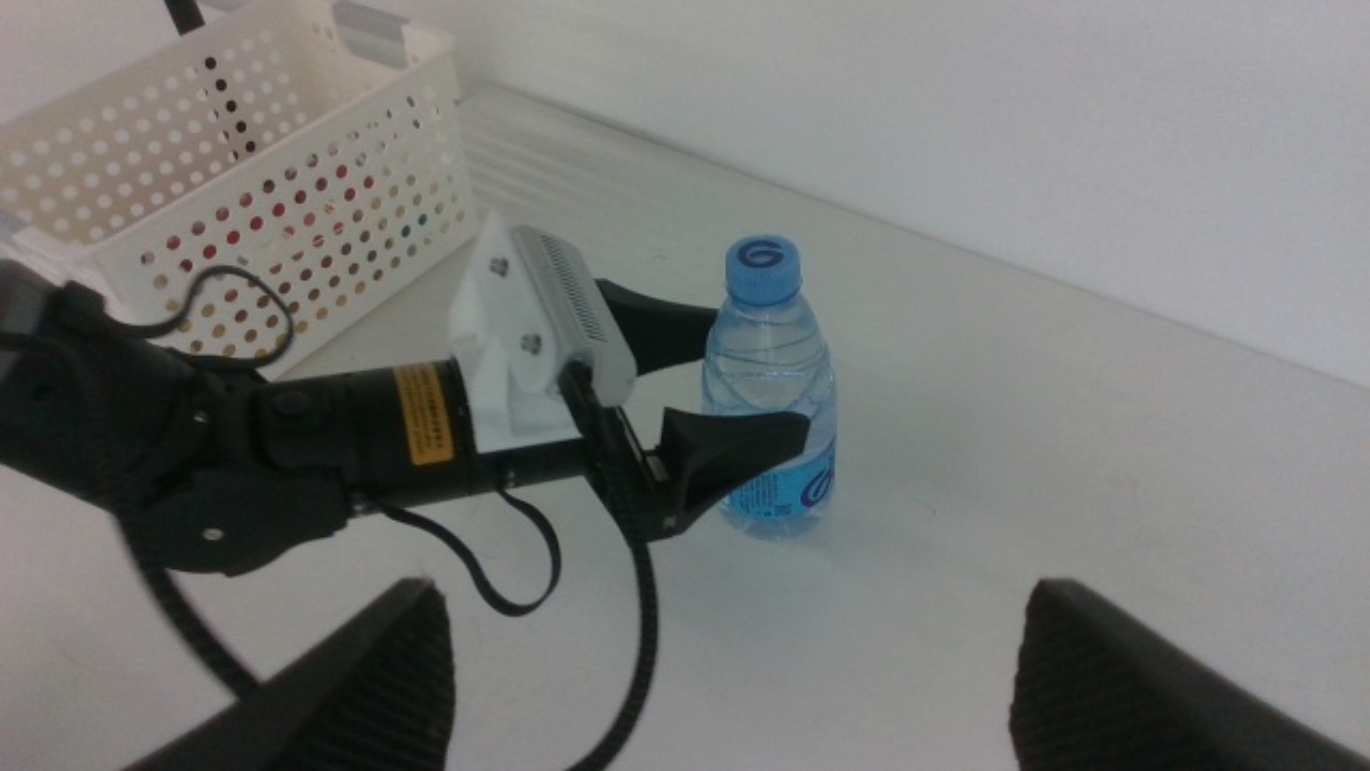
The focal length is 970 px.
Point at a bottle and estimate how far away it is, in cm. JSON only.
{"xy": [767, 365], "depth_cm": 42.5}
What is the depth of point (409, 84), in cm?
59.1
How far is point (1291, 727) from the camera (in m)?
0.082
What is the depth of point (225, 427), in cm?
32.8
